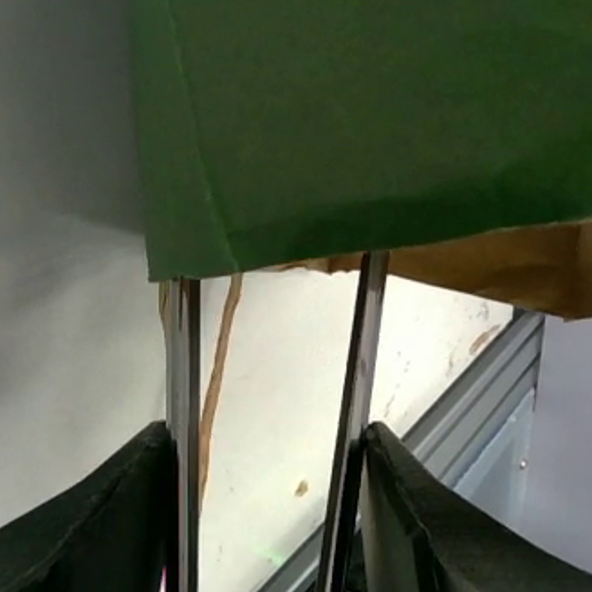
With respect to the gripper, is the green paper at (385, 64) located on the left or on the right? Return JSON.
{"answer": "right"}
